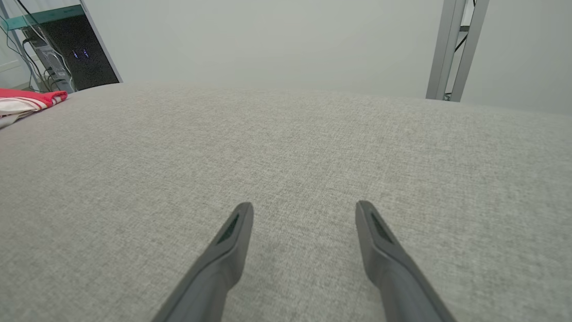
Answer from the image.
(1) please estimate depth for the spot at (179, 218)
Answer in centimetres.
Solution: 13.4 cm.
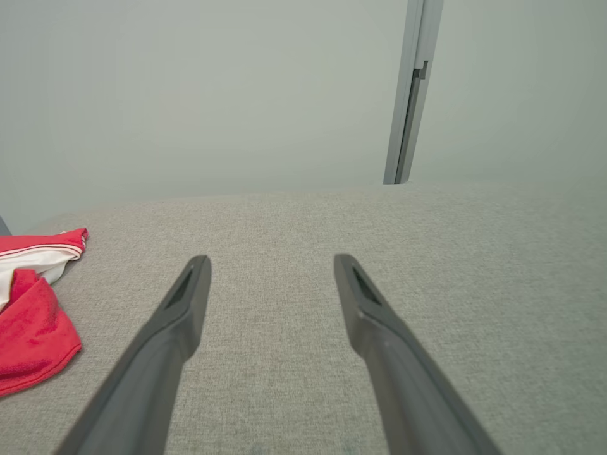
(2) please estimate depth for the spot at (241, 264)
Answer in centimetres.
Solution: 28.1 cm.
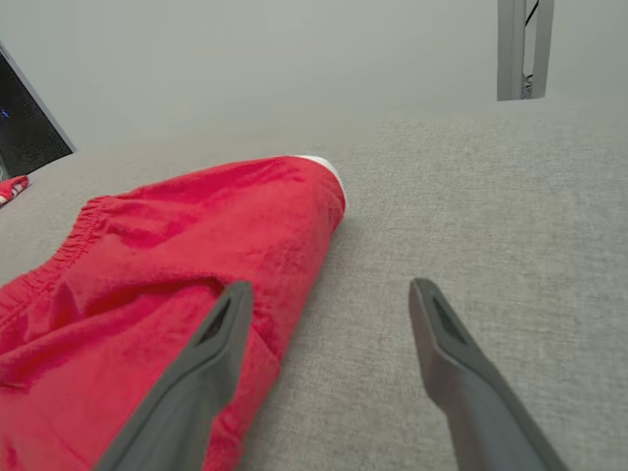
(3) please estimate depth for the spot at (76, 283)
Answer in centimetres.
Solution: 15.2 cm.
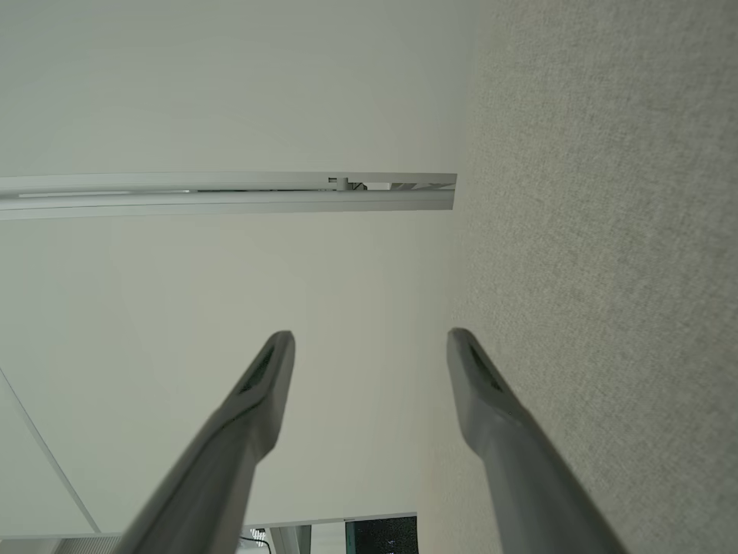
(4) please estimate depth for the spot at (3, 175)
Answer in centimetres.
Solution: 59.9 cm.
